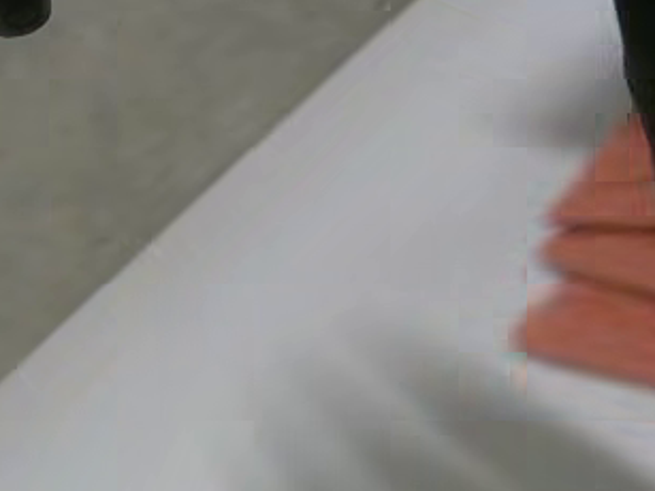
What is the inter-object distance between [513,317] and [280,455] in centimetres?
10.3

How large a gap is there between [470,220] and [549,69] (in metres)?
0.11

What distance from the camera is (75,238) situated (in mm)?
649

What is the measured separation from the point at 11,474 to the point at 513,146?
343 millimetres

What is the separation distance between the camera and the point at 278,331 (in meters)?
0.40

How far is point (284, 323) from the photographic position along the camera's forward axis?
40.7 centimetres

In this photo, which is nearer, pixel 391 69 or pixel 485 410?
pixel 485 410

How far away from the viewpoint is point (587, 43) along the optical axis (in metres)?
0.42

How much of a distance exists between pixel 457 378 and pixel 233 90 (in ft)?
1.40

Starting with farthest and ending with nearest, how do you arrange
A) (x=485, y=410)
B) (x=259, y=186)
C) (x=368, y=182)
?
(x=259, y=186), (x=368, y=182), (x=485, y=410)

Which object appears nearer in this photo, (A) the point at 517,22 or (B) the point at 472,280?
(B) the point at 472,280

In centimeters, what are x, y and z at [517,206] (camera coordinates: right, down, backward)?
(7.7, -1.6, -35.3)

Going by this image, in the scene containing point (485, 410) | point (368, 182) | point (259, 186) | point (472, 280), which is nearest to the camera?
point (485, 410)

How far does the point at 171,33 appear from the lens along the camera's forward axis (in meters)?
0.64

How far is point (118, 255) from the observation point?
26.09 inches

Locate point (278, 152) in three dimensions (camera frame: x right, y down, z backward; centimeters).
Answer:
(-3.7, -6.9, -62.3)

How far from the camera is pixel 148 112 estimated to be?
64.7 centimetres

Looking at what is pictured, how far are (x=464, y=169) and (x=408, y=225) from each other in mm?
38

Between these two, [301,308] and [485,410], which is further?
[301,308]

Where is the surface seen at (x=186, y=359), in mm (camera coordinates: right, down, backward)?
(-76, 62, -446)

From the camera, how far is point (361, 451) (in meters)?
0.30

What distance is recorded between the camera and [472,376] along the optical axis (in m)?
0.29

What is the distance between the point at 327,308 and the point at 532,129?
0.410ft
